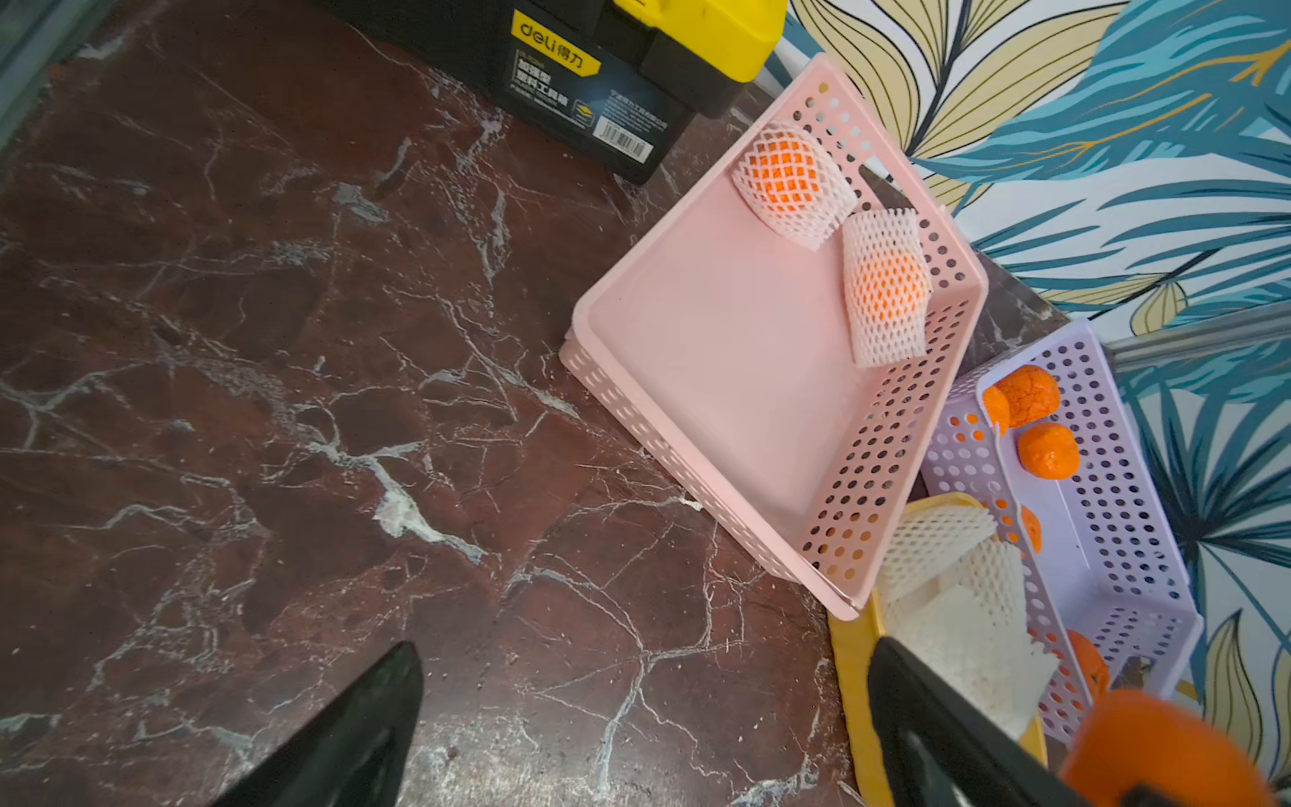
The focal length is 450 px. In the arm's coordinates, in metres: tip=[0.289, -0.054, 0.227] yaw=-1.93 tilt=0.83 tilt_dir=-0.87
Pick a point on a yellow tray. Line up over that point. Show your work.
Yellow tray: pixel (853, 671)
Going straight down, the gripper lands at: (483, 564)
Gap right in the image ≈ 0.273 m
Gap up in the image ≈ -0.083 m
Image right, in the arm's axes = (cos(yaw), sin(yaw)) = (cos(-1.93), sin(-1.93)) = (-0.352, -0.936)
Image up, in the arm's axes = (-sin(yaw), cos(yaw)) = (0.936, -0.352)
Move = gap right · image right + gap up · image up = 0.273 · (-0.352, -0.936) + (-0.083) · (0.936, -0.352) = (-0.174, -0.226) m
Target = tip + move = (0.289, -0.054) + (-0.174, -0.226) = (0.115, -0.280) m
Length of the move = √((-0.174)² + (-0.226)²) = 0.285 m
Lined up already (within 0.02 m)? 0.285 ≥ 0.02, so no
